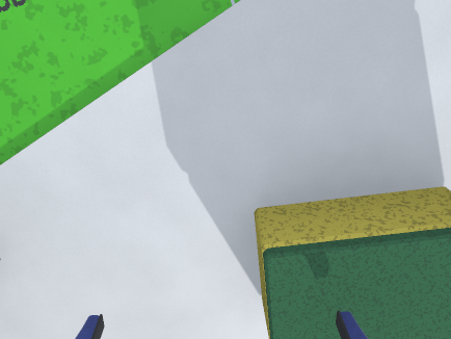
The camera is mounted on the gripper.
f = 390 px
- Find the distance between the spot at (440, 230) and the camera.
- 14.4 cm.
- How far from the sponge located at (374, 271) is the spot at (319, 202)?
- 3.9 cm.
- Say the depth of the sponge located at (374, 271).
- 14.6 cm.
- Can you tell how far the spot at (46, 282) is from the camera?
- 18.9 cm.
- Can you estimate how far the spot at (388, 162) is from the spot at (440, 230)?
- 3.7 cm.
